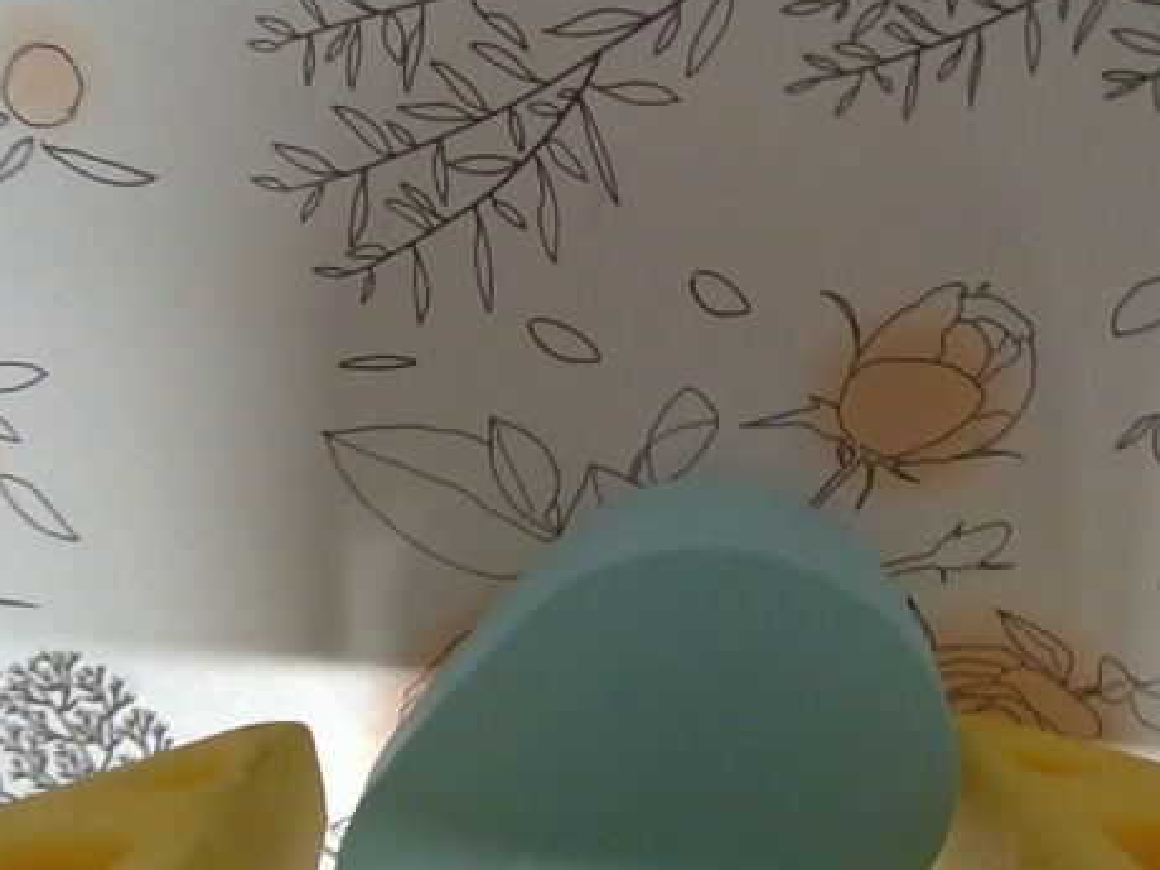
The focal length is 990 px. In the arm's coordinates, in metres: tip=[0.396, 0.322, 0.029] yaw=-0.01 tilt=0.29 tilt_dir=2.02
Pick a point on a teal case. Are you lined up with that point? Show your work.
Teal case: pixel (661, 742)
Spot straight below the gripper: (617, 762)
Error right in the picture ~ 0.005 m
Error up in the picture ~ 0.011 m
Picture right, in the arm's axes = (cos(yaw), sin(yaw)) = (cos(-0.01), sin(-0.01)) = (1.000, -0.010)
Picture up, in the arm's axes = (-sin(yaw), cos(yaw)) = (0.010, 1.000)
Move = error right * picture right + error up * picture up = 0.005 * (1.000, -0.010) + 0.011 * (0.010, 1.000) = (0.005, 0.011) m
Goal = tip + move = (0.396, 0.322) + (0.005, 0.011) = (0.401, 0.333) m
Distance to move = sqrt(0.005**2 + 0.011**2) = 0.012 m
Lined up (within 0.02 m)? 0.012 < 0.02, so yes
